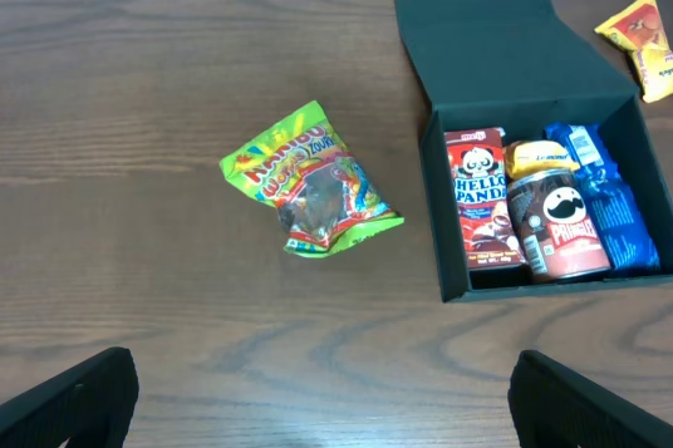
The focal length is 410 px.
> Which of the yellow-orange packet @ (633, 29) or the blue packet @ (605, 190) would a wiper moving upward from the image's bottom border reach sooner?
the blue packet
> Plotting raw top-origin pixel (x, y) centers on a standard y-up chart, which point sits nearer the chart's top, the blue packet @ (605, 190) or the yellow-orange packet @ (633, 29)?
the blue packet
